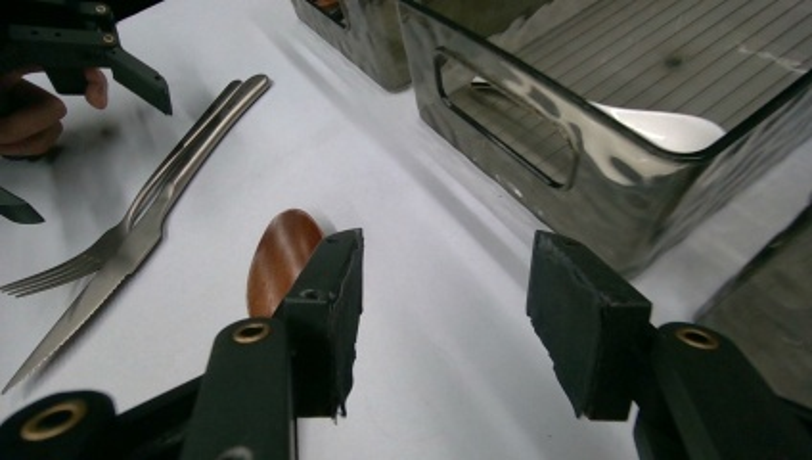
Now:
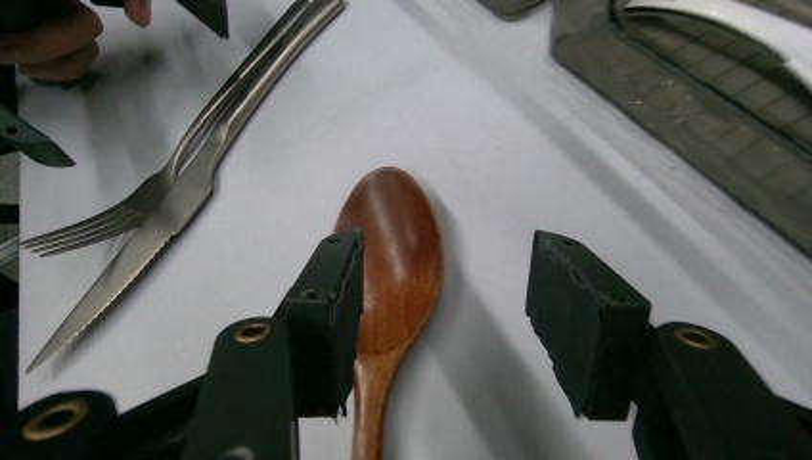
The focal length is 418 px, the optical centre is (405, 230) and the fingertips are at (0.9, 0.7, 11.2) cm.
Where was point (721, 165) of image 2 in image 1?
[529, 194]
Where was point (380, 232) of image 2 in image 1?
[287, 259]
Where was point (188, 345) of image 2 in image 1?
[141, 360]
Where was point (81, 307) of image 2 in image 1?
[50, 337]
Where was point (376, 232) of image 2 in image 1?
[285, 259]
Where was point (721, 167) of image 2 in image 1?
[529, 196]
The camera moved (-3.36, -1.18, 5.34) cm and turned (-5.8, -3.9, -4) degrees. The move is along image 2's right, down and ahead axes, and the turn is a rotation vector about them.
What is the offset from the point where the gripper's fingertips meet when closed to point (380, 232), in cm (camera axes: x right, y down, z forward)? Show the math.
Match in image 1: (287, 259)
Lens distortion: small
With the camera's turn undone = (287, 259) rotated by (5.8, 3.9, 4) degrees = (317, 209)
Disparity in x = 317 - 380 = -63 px
Pixels from centre = 317 - 405 = -88 px
Depth = (focal length · move right - pixels from centre · move ahead) / disparity = (418 · (-3.36) - (-88) · 5.34) / (-63) = (-1404.48 - (-469.92)) / (-63) = -934.56 / (-63) = 14.8 cm
Right of the camera = (x - centre x) · depth / focal length = (380 - 405) · 14.8 / 418 = -0.9 cm
Down from the camera = (y - centre y) · depth / focal length = (232 - 230) · 14.8 / 418 = 0.1 cm
From the fingertips = (right, down, depth) - fingertips = (-0.9, 0.1, 14.8) - (0.9, 0.7, 11.2) = (-1.8, -0.6, 3.6) cm
Between the fingers? no
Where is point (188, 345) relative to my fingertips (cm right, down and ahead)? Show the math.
Match in image 1: (141, 360)
Lens distortion: small
With the camera's turn undone = (141, 360) rotated by (5.8, 3.9, 4) degrees = (178, 294)
Disparity in y = 294 - 345 = -51 px
Pixels from centre = 294 - 230 = 64 px
Depth = (focal length · move down - pixels from centre · move ahead) / disparity = (418 · (-1.18) - 64 · 5.34) / (-51) = (-493.24 - 341.76) / (-51) = -835 / (-51) = 16.4 cm
Right of the camera = (x - centre x) · depth / focal length = (188 - 405) · 16.4 / 418 = -8.5 cm
Down from the camera = (y - centre y) · depth / focal length = (345 - 230) · 16.4 / 418 = 4.5 cm
From the fingertips = (right, down, depth) - fingertips = (-8.5, 4.5, 16.4) - (0.9, 0.7, 11.2) = (-9.4, 3.8, 5.2) cm
Between the fingers? no
